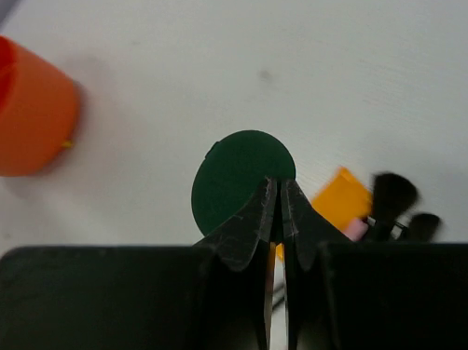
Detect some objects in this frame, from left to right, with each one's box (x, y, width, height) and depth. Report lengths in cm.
black makeup brush: [364, 172, 55, 70], 28.0 cm
black makeup brush: [399, 212, 43, 30], 26.5 cm

